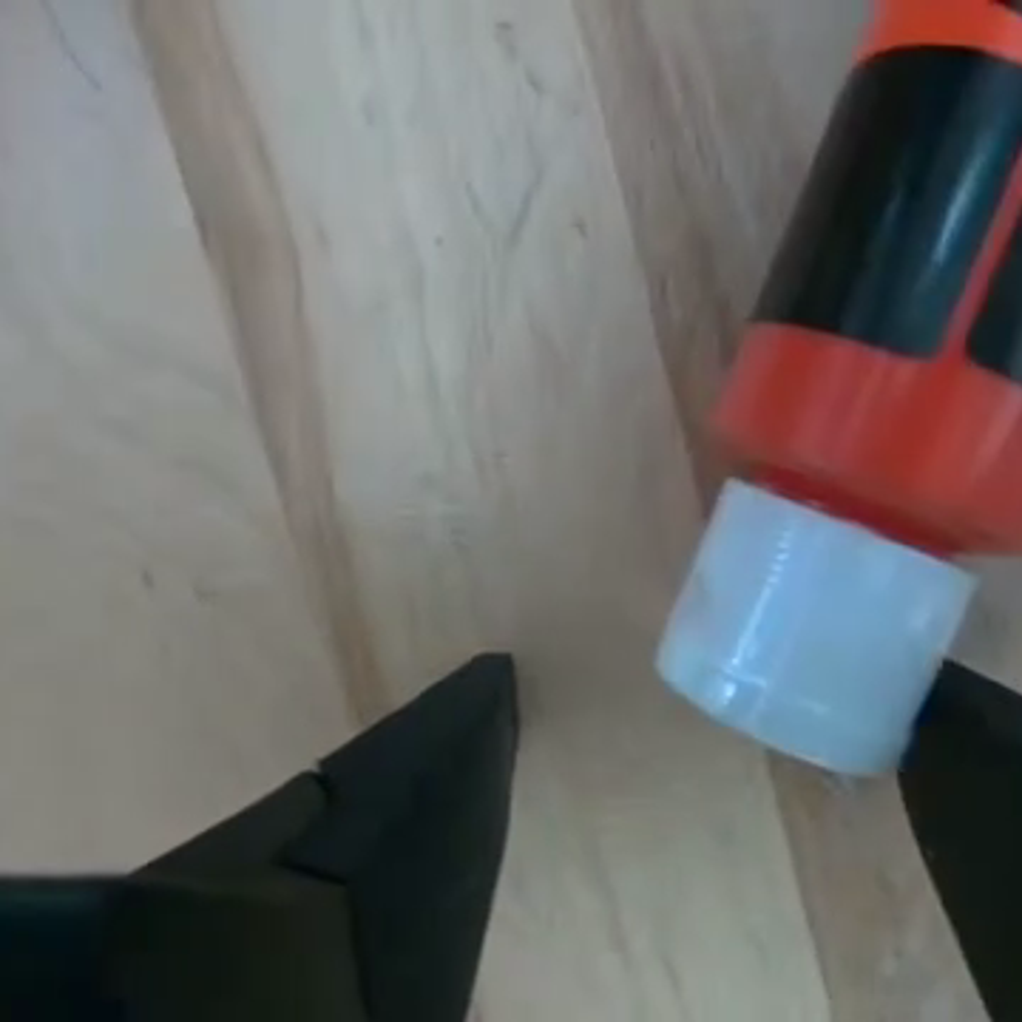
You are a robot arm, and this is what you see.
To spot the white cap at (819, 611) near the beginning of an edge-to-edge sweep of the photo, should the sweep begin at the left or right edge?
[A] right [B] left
[A] right

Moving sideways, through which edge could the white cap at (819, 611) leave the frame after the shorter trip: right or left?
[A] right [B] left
[A] right

